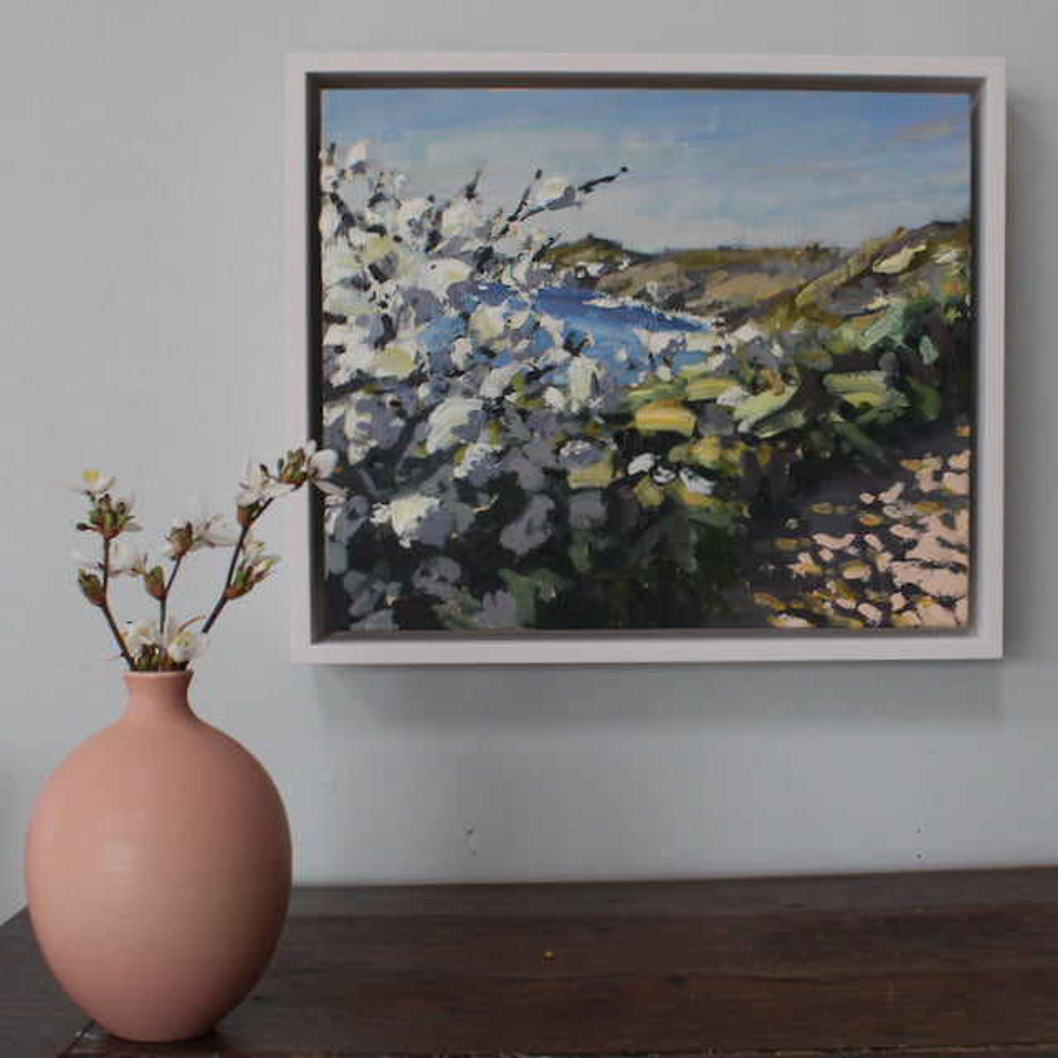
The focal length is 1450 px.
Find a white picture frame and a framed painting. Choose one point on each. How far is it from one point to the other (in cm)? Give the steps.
White picture frame: at (633, 78), depth ≈ 69.4 cm
Framed painting: at (650, 356), depth ≈ 70.1 cm
Difference in the image plane ≈ 13.2 cm
Depth difference = 70.1 - 69.4 = 0.7 cm
Total distance = √(difference in the image plane² + depth difference²) = √(13.2² + 0.7²) = 13.2 cm
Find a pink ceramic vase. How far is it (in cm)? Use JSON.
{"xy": [157, 870], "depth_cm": 55.4}
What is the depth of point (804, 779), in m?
0.722
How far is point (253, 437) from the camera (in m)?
0.712
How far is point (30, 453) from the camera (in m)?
0.711
